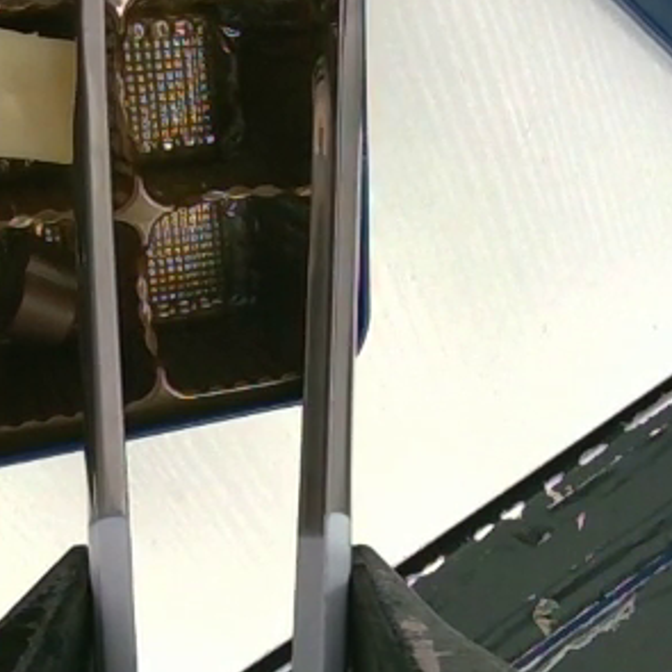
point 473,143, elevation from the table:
0.00 m
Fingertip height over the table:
0.13 m
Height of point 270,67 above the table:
0.02 m
